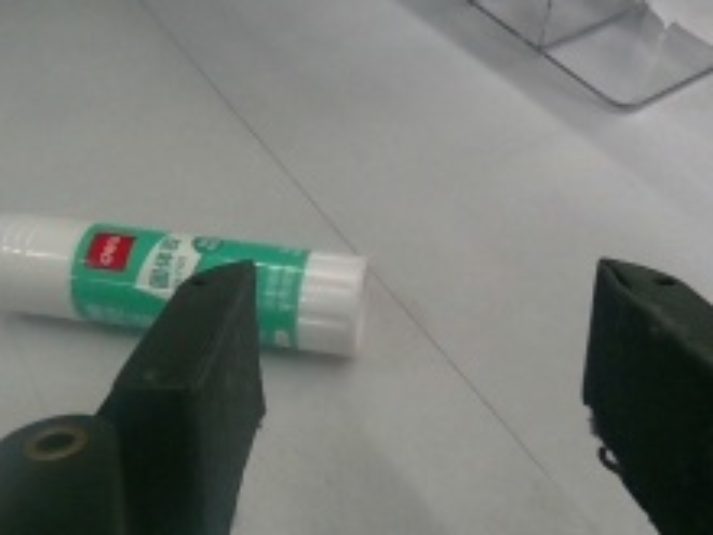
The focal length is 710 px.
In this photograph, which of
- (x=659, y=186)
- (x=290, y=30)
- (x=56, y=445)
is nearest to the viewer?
(x=56, y=445)

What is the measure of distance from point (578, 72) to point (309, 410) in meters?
0.160

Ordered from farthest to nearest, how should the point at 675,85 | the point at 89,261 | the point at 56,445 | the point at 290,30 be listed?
the point at 290,30, the point at 675,85, the point at 89,261, the point at 56,445

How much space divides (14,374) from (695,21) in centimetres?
22.9

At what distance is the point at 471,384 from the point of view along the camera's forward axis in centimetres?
17.6

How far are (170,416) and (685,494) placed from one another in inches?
2.26

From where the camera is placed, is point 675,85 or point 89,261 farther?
point 675,85

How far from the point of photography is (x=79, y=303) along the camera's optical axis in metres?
0.172

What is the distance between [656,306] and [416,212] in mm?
130

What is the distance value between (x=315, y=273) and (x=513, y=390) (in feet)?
0.188

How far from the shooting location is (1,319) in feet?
0.615

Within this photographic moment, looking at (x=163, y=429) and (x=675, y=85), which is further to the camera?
(x=675, y=85)

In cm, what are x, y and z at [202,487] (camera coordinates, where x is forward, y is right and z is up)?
(7.4, -1.6, -2.3)

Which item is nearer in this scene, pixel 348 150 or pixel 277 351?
pixel 277 351

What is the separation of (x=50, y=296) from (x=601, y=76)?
0.628 feet

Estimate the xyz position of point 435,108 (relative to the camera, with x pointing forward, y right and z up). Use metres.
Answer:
(0.243, 0.027, 0.055)

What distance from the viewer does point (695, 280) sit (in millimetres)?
196

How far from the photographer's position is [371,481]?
0.160 m

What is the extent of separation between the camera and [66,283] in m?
0.170

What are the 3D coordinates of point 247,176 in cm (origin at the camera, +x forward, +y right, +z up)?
(22.2, -3.4, 2.8)

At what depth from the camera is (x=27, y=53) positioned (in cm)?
26.3

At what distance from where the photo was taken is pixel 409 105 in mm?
244

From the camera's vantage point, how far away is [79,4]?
285 millimetres
